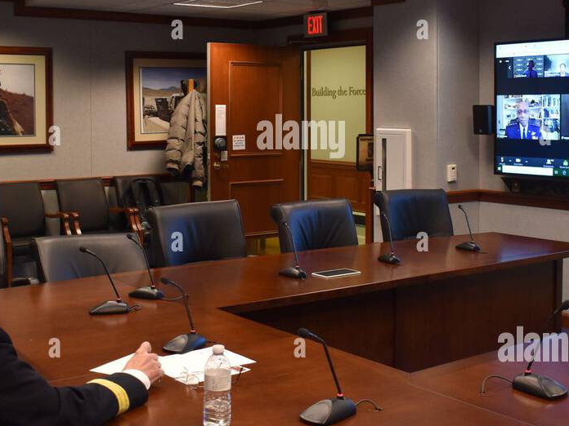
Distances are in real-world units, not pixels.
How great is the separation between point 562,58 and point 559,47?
85mm

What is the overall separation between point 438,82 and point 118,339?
13.9ft

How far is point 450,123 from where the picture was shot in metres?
6.48

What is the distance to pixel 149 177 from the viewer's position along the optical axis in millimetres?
8381

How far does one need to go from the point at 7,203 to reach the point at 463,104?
4.09 meters

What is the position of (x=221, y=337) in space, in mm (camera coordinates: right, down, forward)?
(-208, 414, 2775)

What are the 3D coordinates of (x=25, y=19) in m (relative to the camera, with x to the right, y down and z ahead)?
(-2.42, -1.81, 7.68)

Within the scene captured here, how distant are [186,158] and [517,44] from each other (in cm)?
358

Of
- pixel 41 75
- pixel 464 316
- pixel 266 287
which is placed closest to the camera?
pixel 266 287

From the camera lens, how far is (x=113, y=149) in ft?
27.3

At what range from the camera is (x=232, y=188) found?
8.13 meters

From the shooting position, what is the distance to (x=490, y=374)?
2.43m

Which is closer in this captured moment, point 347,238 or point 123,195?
point 347,238

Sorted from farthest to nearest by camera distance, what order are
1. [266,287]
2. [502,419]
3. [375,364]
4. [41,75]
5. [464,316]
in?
[41,75] > [464,316] > [266,287] > [375,364] > [502,419]

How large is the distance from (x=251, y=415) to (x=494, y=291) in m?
2.49

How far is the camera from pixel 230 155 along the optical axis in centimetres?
810

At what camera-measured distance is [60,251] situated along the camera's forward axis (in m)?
3.80

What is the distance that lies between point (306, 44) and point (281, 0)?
3.66 ft

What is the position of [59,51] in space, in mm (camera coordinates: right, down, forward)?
(-2163, -1552, 7903)

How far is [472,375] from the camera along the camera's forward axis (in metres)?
2.42

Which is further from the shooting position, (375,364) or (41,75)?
(41,75)

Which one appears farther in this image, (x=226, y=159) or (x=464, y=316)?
(x=226, y=159)

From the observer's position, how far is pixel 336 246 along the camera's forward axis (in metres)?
4.73
